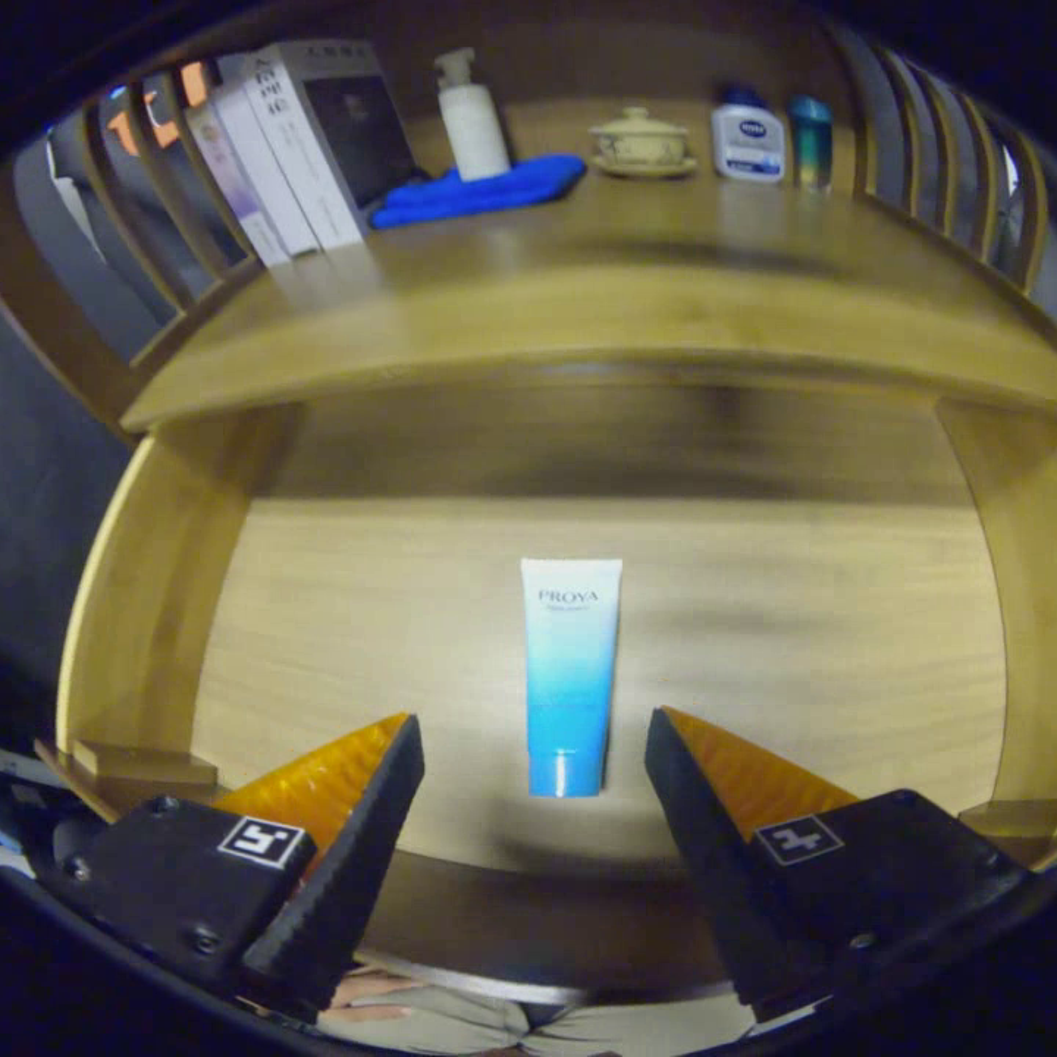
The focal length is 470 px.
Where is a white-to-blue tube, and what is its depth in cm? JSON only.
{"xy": [570, 673], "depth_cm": 19.2}
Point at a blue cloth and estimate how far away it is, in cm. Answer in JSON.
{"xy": [477, 191], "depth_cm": 23.7}
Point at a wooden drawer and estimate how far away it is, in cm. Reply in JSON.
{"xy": [149, 587], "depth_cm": 19.4}
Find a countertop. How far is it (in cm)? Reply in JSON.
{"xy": [615, 314], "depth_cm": 14.7}
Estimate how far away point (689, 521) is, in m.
0.226
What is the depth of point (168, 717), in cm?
18.9
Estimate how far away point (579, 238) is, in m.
0.187
